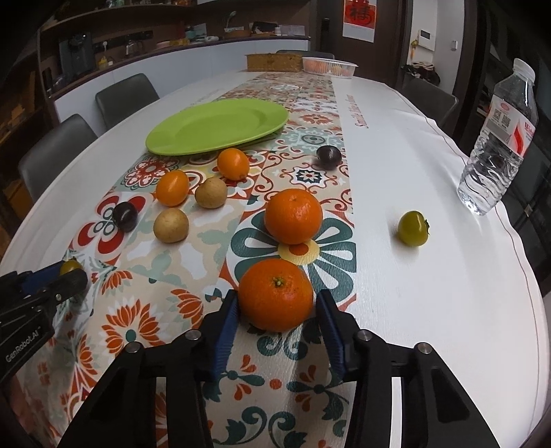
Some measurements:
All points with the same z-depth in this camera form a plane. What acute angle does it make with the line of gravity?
48 deg
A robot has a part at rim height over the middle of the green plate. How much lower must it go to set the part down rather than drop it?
16 millimeters
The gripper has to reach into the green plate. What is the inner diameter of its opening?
198 millimeters
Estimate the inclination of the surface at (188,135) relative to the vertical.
89 deg
